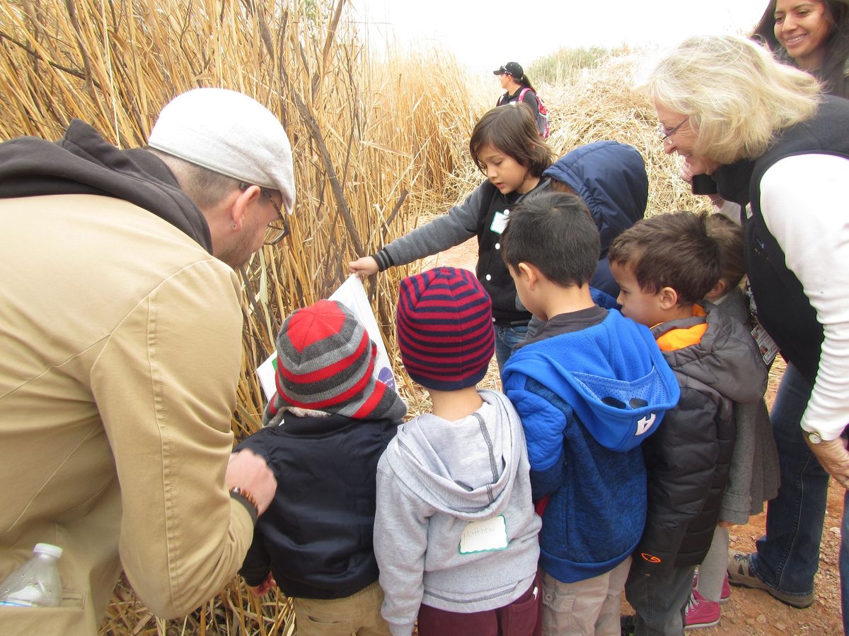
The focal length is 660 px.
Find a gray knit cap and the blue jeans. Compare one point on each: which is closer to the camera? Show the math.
Gray knit cap: at (228, 139), depth ≈ 99.4 cm
Blue jeans: at (793, 499), depth ≈ 153.0 cm
Depths: 99.4 < 153.0
Closer: gray knit cap
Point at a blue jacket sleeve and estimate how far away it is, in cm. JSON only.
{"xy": [540, 435], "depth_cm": 107.3}
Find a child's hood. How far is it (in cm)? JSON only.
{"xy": [601, 379], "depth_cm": 108.3}
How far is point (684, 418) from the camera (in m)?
1.185
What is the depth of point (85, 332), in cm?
73.0
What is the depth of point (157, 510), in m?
0.770
